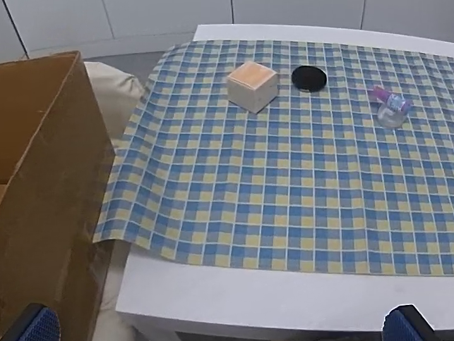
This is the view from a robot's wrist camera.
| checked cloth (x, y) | column 322, row 174 |
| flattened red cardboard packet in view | no |
